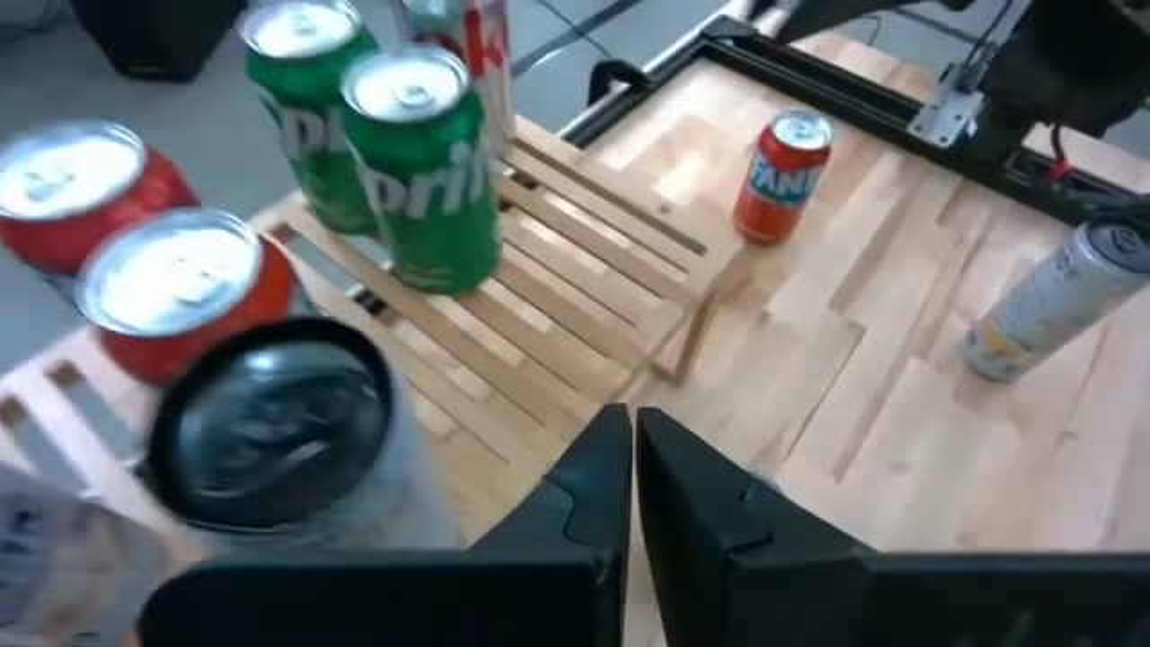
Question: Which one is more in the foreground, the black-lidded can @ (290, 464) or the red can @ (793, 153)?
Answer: black-lidded can

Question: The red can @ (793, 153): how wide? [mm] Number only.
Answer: 59

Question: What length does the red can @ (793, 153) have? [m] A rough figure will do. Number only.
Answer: 0.13

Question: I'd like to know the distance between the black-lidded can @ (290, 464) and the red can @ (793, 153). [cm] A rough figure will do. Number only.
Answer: 49

